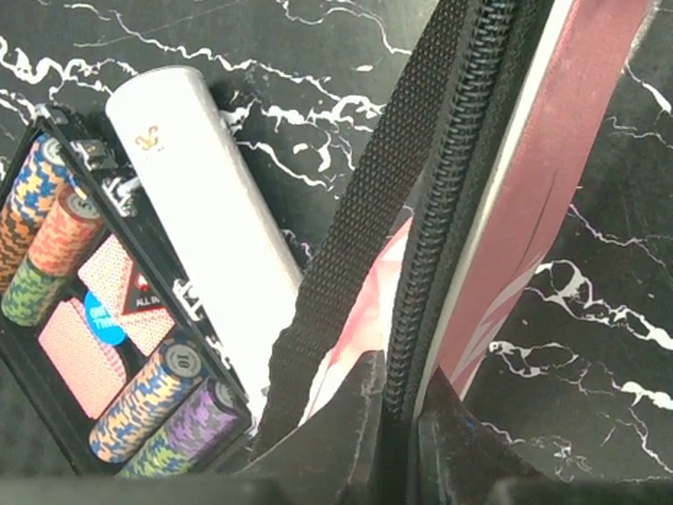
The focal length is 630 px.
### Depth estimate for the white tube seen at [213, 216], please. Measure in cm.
39.1 cm

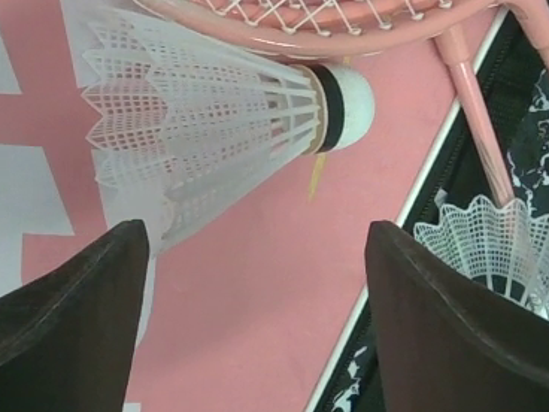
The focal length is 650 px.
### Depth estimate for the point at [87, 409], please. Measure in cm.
10.3 cm

